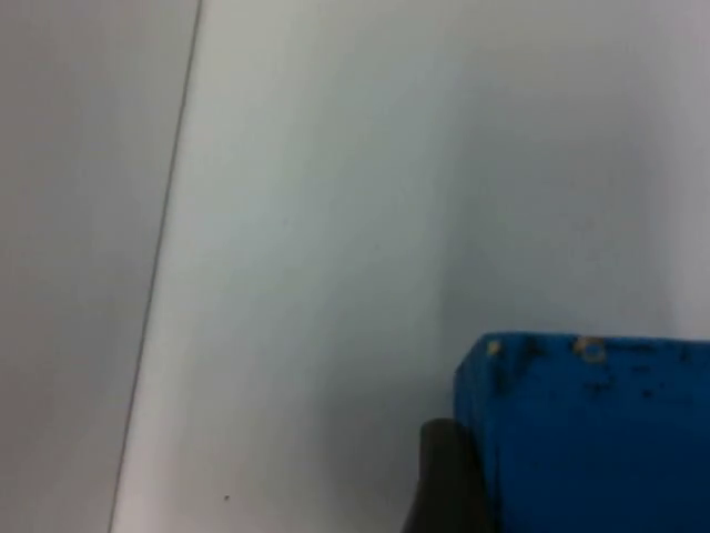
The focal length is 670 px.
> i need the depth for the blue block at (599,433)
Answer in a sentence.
In camera coordinates, the blue block at (599,433) has a depth of 9.7 centimeters.
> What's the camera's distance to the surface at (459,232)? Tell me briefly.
The surface at (459,232) sits 16.0 centimeters from the camera.
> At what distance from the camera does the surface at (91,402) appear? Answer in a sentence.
In camera coordinates, the surface at (91,402) has a depth of 13.1 centimeters.
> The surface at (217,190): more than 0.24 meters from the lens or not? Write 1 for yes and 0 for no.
0
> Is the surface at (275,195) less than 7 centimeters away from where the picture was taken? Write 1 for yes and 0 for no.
0
